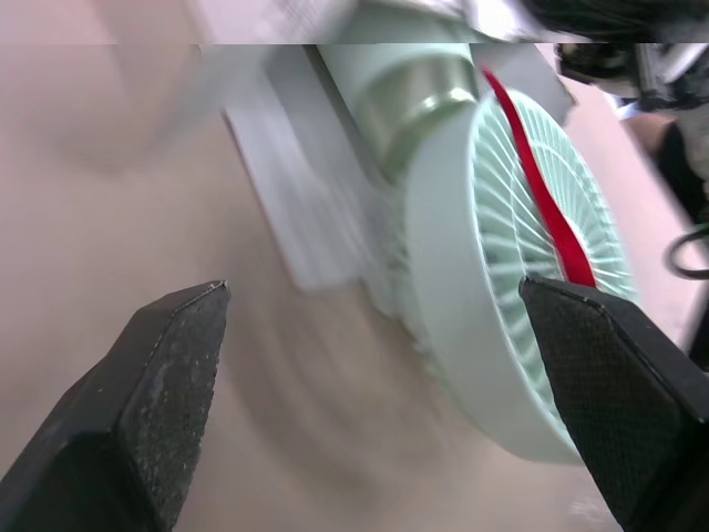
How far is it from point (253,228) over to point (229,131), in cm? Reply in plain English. ~4.4cm
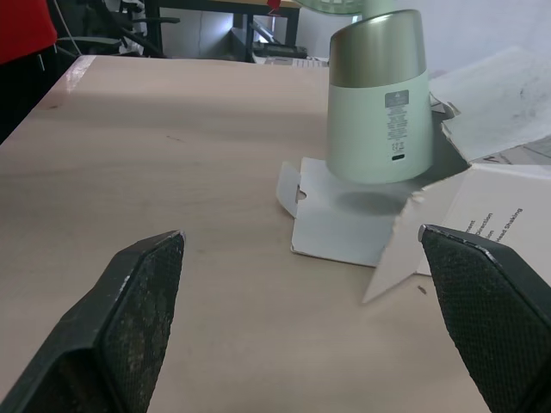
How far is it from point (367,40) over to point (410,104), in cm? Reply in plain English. ~4.8cm
